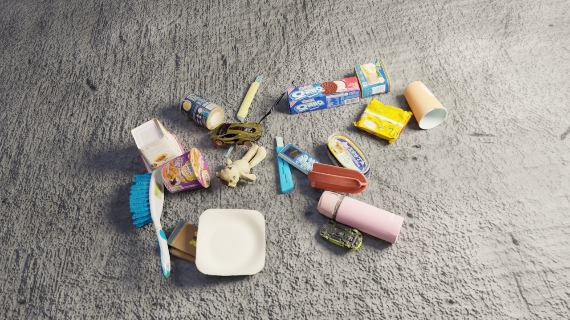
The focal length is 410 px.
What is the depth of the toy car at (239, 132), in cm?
113.3
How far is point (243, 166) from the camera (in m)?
1.058
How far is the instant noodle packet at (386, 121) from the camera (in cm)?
111.3
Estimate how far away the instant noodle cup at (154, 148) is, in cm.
112.8
